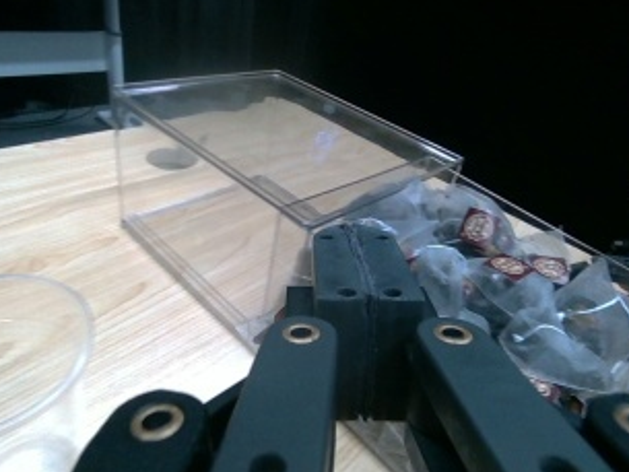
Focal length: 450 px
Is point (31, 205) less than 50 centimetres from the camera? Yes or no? Yes
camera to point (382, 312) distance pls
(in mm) 81 millimetres
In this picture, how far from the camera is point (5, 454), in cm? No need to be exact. 13 centimetres
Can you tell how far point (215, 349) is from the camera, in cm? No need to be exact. 27 centimetres
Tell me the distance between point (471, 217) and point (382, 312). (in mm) 198 millimetres
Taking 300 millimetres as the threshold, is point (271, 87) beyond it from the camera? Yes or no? Yes
